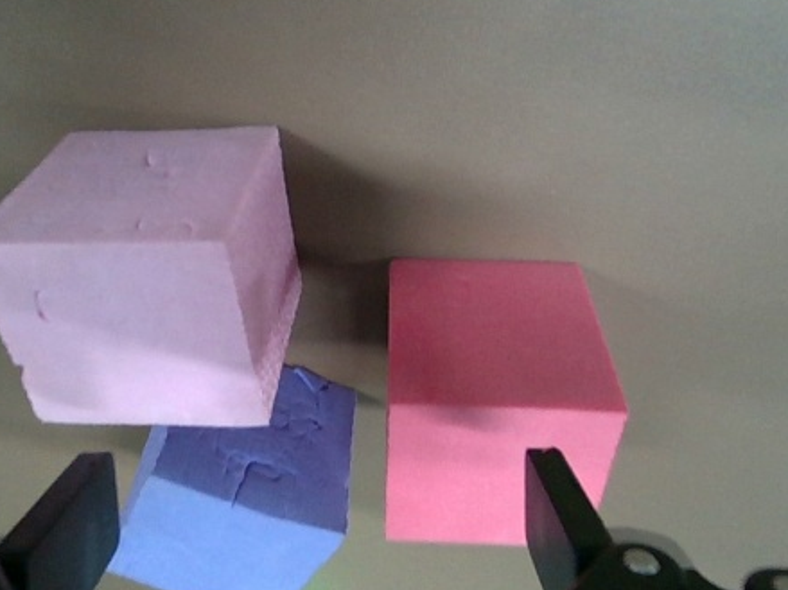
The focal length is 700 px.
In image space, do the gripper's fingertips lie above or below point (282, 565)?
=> above
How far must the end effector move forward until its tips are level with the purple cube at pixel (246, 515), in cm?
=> 3.3
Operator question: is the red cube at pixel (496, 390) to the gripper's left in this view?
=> nope
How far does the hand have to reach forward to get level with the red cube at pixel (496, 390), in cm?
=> 0.9
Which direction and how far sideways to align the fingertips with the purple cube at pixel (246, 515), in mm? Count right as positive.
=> -24
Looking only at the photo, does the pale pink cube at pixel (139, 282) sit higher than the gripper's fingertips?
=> yep
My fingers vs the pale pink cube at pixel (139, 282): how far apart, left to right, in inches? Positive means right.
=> -1.6
